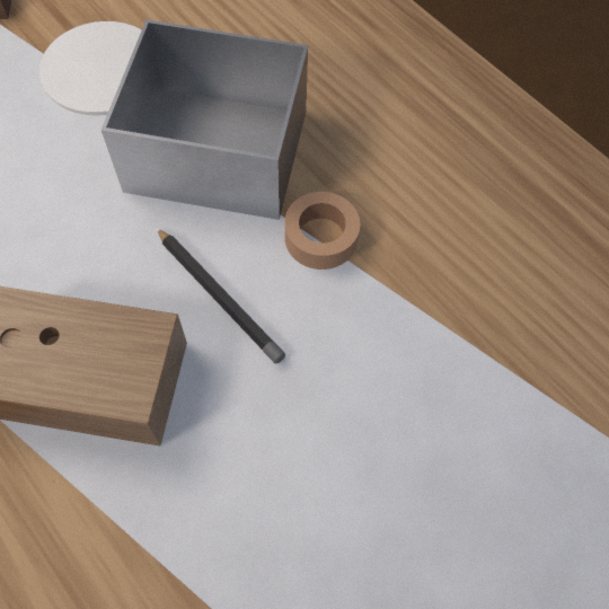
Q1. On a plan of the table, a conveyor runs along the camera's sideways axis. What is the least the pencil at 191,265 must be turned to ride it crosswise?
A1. 44°.

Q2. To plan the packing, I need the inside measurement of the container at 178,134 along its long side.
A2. 0.110 m.

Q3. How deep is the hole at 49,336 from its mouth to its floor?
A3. 0.013 m.

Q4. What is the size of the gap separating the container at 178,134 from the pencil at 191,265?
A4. 0.027 m.

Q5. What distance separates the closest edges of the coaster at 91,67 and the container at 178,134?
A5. 0.005 m.

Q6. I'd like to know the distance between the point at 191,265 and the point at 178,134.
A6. 0.118 m.

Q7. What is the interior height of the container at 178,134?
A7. 0.066 m.

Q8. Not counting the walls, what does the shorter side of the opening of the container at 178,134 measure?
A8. 0.095 m.

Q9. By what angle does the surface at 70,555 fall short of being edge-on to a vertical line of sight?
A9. 90°.

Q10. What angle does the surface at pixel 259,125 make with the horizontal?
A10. 0°.

